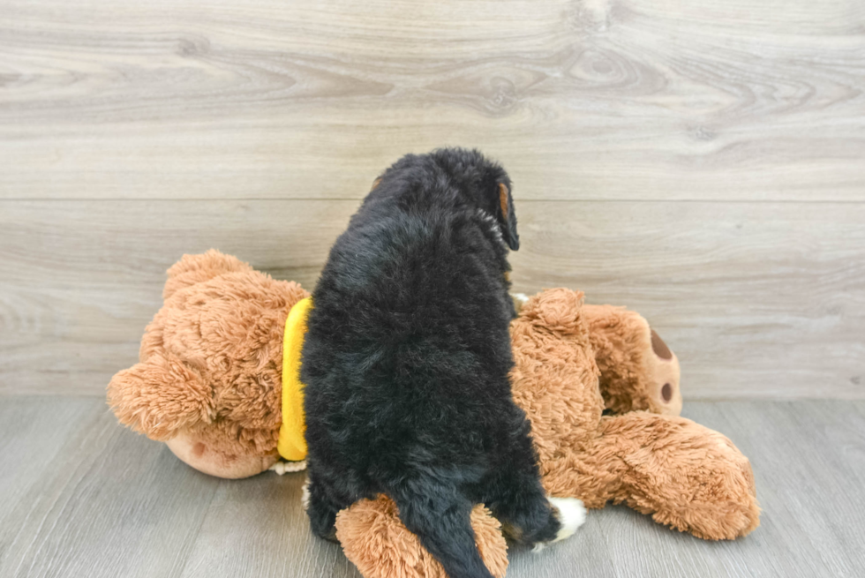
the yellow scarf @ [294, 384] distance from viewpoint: 58.7 centimeters
